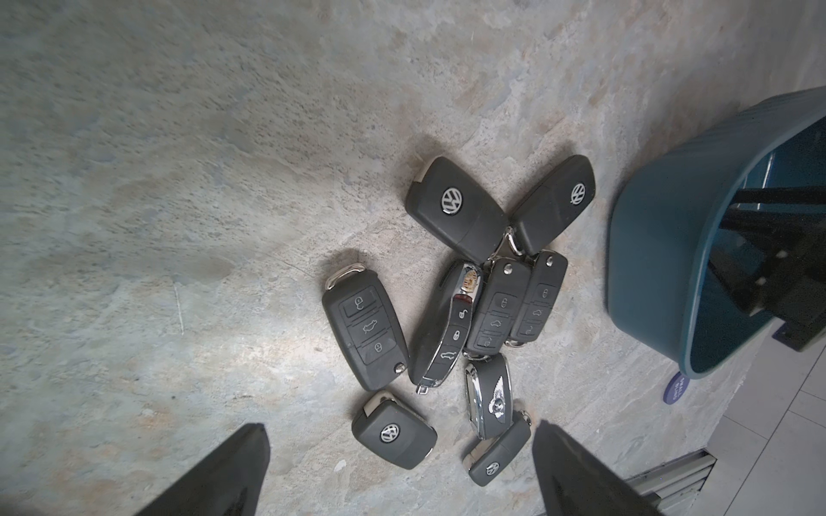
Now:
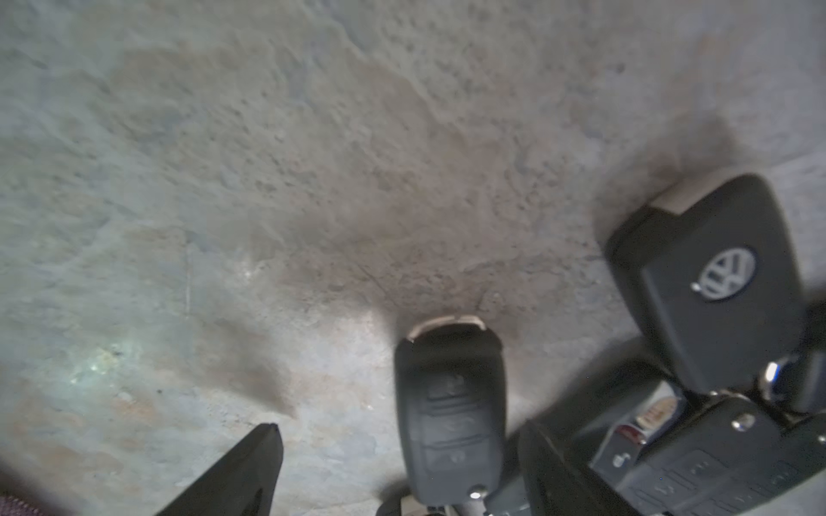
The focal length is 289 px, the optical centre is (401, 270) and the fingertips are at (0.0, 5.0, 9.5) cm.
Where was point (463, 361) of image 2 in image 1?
[358, 288]
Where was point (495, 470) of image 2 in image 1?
[404, 352]
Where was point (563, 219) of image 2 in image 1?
[380, 200]
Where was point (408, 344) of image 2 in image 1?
[326, 293]
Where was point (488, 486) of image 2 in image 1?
[405, 363]
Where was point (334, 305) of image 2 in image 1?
[276, 290]
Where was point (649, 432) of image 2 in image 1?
[472, 294]
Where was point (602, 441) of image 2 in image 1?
[449, 307]
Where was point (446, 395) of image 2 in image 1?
[357, 311]
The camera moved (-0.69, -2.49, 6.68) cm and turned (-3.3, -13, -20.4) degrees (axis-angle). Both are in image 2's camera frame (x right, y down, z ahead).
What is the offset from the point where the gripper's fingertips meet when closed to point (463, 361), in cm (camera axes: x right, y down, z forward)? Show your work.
Same point in image 1: (358, 288)
Lens distortion: small
Corrected for the turn = (358, 288) rotated by (3.3, 13, 20.4) degrees = (422, 267)
Disparity in y = 267 - 361 = -94 px
Pixels from centre = 267 - 270 = -3 px
Depth = (focal length * move down - pixels from centre * move ahead) / disparity = (289 * (-2.49) - (-3) * 6.68) / (-94) = (-719.61 - (-20.04)) / (-94) = -699.57 / (-94) = 7.4 cm
Right of the camera = (x - centre x) * depth / focal length = (463 - 401) * 7.4 / 289 = 1.6 cm
Down from the camera = (y - centre y) * depth / focal length = (361 - 270) * 7.4 / 289 = 2.3 cm
From the fingertips = (right, down, depth) - fingertips = (1.6, 2.3, 7.4) - (0.0, 5.0, 9.5) = (1.6, -2.7, -2.1) cm
Between the fingers? no
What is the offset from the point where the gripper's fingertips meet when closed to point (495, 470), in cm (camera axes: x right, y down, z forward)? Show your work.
Same point in image 1: (404, 352)
Lens distortion: small
Corrected for the turn = (404, 352) rotated by (3.3, 13, 20.4) degrees = (443, 343)
Disparity in y = 343 - 470 = -127 px
Pixels from centre = 343 - 270 = 73 px
Depth = (focal length * move down - pixels from centre * move ahead) / disparity = (289 * (-2.49) - 73 * 6.68) / (-127) = (-719.61 - 487.64) / (-127) = -1207.25 / (-127) = 9.5 cm
Right of the camera ≈ 3.1 cm
Down from the camera ≈ 6.2 cm
From the fingertips = (right, down, depth) - fingertips = (3.1, 6.2, 9.5) - (0.0, 5.0, 9.5) = (3.1, 1.2, 0.0) cm
Between the fingers? maybe
